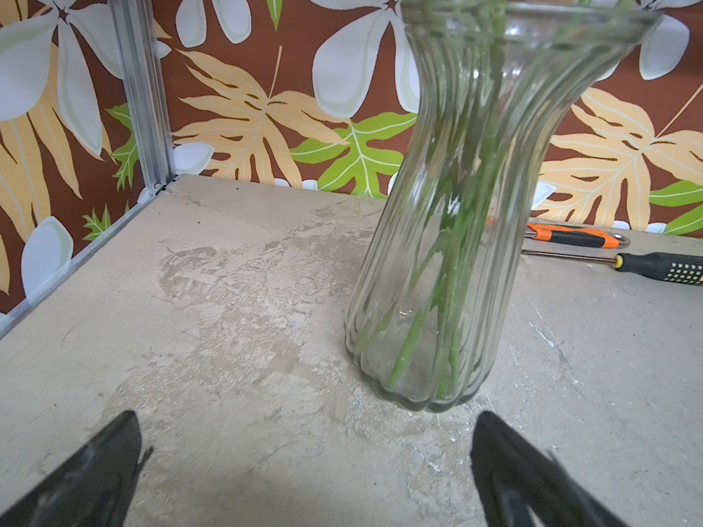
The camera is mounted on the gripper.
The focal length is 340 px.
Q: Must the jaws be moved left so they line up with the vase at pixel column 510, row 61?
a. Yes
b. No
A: b
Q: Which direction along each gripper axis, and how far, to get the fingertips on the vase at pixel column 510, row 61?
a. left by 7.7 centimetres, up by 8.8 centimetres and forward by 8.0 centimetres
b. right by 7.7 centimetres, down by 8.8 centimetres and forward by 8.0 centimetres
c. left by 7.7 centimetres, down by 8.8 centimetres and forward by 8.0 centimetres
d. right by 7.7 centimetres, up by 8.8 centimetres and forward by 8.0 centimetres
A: d
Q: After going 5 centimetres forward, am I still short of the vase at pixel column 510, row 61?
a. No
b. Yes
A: b
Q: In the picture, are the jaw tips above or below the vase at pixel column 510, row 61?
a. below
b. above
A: a
